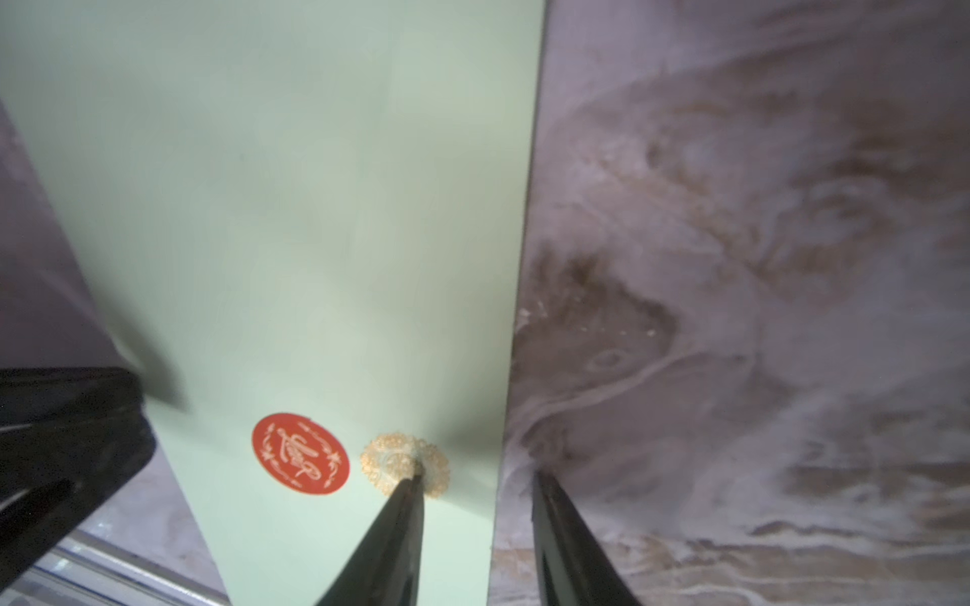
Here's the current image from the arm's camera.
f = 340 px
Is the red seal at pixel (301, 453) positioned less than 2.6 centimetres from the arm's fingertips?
no
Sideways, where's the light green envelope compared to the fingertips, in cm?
3.9 centimetres to the left
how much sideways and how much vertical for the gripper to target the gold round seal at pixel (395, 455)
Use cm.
2.4 centimetres to the left, 0.8 centimetres up
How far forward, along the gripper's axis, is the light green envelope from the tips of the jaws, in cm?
0.9 centimetres
